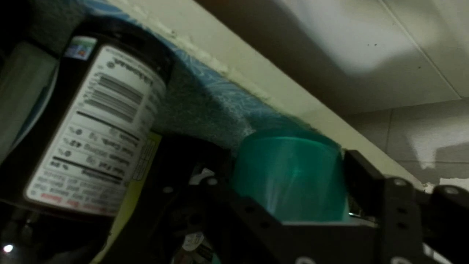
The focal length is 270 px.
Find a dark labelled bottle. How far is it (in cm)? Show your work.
Position in the image: (99, 121)
Edge pixels: (49, 213), (127, 22)
Size in the image = √((127 - 49)² + (213 - 22)²) = 206 px
Actual size ≈ 7.7 cm
Depth = focal length × actual size / size in the image = 270 × 7.7 / 206 = 10.1 cm
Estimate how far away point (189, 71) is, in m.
0.141
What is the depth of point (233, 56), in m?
0.133
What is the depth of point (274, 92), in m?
0.150
